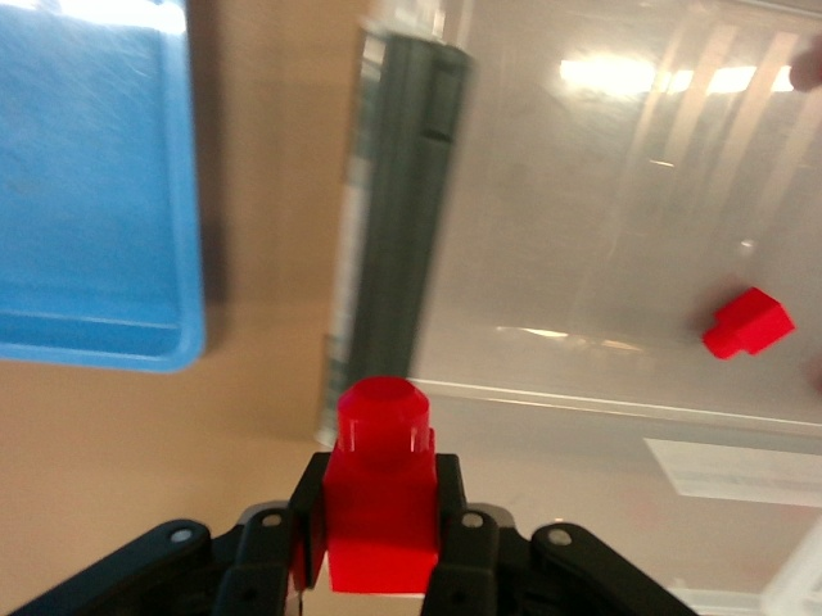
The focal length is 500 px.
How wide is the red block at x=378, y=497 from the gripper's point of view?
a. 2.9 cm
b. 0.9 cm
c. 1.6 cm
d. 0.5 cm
a
